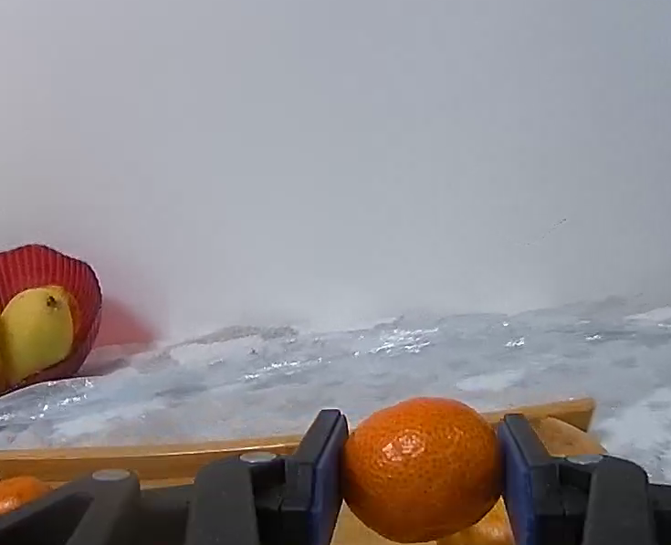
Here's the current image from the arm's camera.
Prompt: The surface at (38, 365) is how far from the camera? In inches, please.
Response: Around 21.8 inches.

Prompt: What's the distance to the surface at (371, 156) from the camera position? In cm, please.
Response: That's 66.0 centimetres.

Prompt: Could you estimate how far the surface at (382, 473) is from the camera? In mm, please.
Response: I'd estimate 112 millimetres.

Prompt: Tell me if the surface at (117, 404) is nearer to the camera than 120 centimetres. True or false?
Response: true

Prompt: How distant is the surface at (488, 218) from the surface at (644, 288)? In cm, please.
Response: Looks like 17.9 centimetres.

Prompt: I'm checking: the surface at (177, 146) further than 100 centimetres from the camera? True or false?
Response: false

